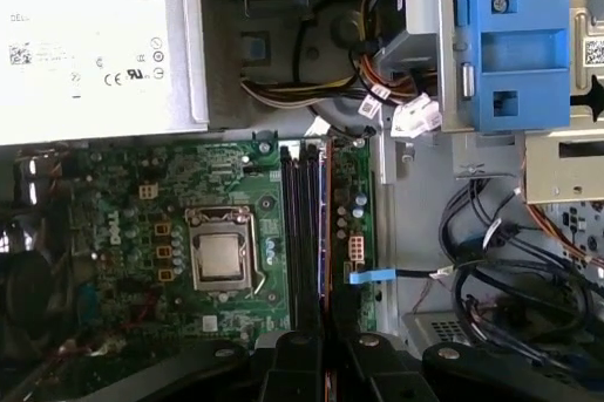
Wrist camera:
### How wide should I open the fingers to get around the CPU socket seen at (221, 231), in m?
It measures about 0.051 metres.

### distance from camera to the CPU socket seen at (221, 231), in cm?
35.9 centimetres from the camera.

